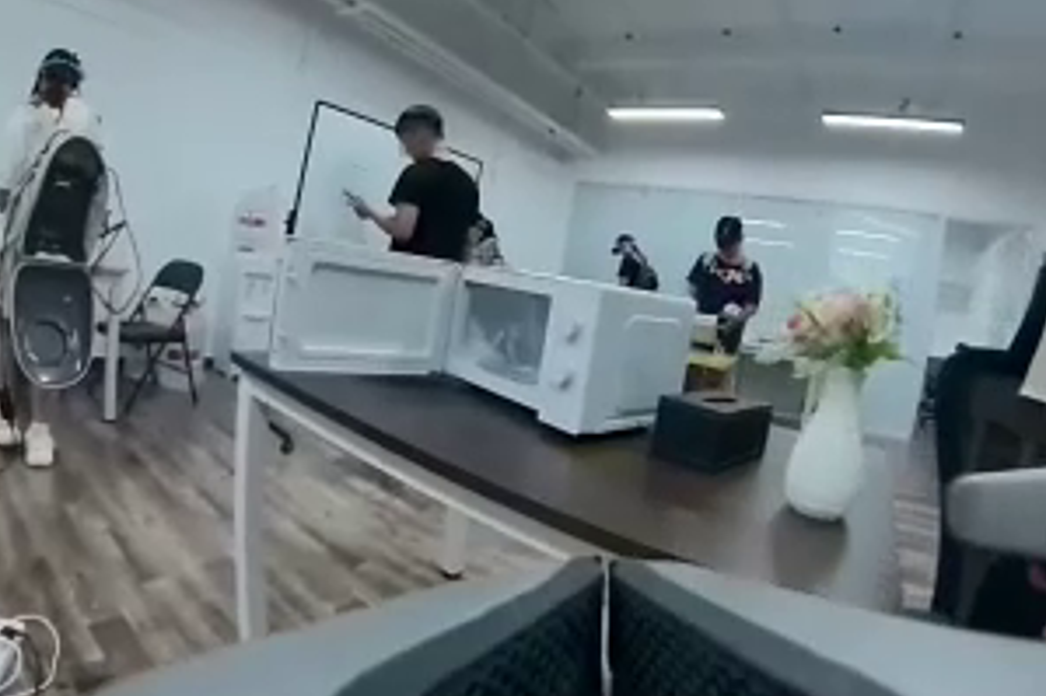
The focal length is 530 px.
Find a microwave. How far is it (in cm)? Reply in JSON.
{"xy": [578, 354], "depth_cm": 84.4}
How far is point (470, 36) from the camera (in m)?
4.638
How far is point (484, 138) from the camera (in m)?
5.428
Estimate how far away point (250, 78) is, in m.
3.240
